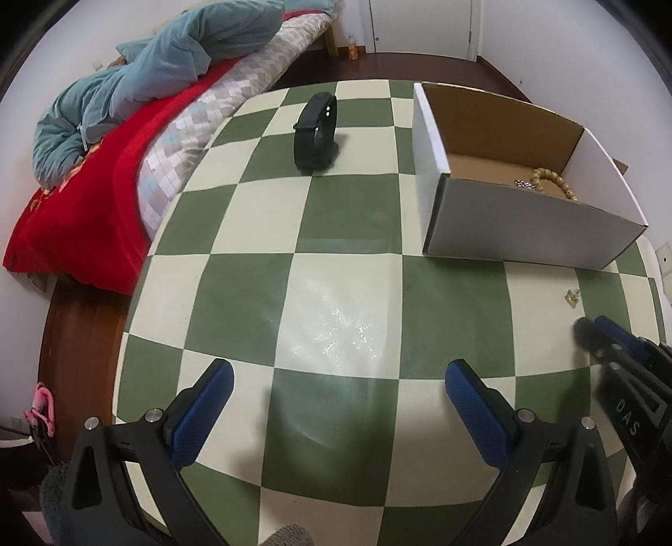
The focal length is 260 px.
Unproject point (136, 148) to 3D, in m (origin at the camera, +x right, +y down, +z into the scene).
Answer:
(-0.287, -0.193, 0.242)

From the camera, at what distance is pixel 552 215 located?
0.341 feet

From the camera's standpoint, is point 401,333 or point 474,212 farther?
point 401,333

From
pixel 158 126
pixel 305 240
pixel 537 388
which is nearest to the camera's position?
pixel 537 388

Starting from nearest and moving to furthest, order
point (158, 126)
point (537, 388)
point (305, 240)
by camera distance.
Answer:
point (537, 388) → point (305, 240) → point (158, 126)

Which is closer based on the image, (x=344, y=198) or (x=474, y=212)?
(x=474, y=212)

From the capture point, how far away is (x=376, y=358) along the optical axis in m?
0.144

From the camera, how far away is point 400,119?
0.778 feet

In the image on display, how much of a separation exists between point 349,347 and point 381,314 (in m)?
0.028

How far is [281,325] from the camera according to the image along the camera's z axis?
160 millimetres

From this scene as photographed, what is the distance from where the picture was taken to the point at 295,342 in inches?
6.08

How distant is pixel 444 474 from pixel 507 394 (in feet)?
0.199

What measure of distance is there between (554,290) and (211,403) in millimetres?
220

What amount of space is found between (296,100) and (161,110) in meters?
0.250

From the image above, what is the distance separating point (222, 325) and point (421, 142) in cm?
18.5

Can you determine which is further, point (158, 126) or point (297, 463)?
point (158, 126)

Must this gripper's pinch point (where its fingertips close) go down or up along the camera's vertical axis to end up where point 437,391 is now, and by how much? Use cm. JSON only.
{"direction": "down", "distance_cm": 2.6}

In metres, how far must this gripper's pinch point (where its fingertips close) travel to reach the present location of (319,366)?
0.023

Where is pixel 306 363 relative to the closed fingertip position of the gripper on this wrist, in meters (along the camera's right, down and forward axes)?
(-0.018, 0.012, 0.017)

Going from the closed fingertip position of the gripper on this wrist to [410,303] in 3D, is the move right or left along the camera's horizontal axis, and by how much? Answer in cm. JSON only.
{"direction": "right", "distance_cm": 4.5}

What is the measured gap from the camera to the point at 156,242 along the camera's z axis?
0.697ft

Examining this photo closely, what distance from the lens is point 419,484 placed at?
10.9 centimetres

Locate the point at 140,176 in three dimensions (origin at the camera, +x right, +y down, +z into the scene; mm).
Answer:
(-272, -149, 252)

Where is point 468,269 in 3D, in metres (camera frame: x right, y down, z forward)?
(0.087, -0.010, 0.158)

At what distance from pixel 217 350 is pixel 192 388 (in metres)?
0.081

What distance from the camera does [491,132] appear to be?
17.0 cm

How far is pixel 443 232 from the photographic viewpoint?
0.455 ft
